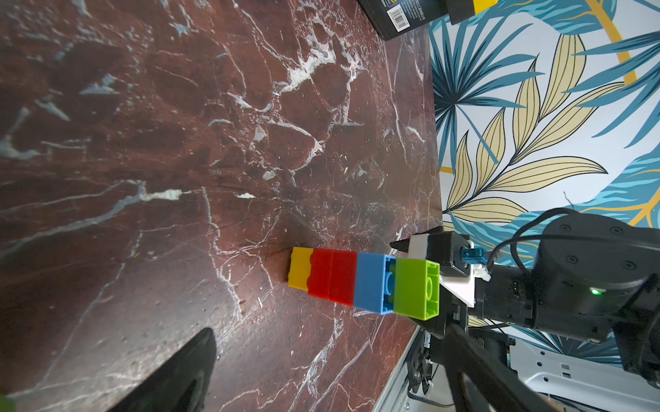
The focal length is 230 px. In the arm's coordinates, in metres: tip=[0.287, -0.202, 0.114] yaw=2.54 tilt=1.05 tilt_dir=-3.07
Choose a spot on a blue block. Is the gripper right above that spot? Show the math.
Blue block: at (364, 282)
Spot straight below the gripper: (210, 296)
Error right in the image ~ 0.050 m
Error up in the image ~ 0.011 m
Image right, in the arm's axes = (cos(yaw), sin(yaw)) = (cos(2.54), sin(2.54)) = (-0.824, 0.566)
Image up, in the arm's axes = (-sin(yaw), cos(yaw)) = (-0.566, -0.824)
Move = error right * image right + error up * image up = 0.050 * (-0.824, 0.566) + 0.011 * (-0.566, -0.824) = (-0.047, 0.019) m
Target = tip + move = (0.287, -0.202) + (-0.047, 0.019) = (0.240, -0.183) m
Distance to move = sqrt((-0.047)**2 + 0.019**2) = 0.051 m
Lined up (within 0.02 m)? 0.051 >= 0.02, so no
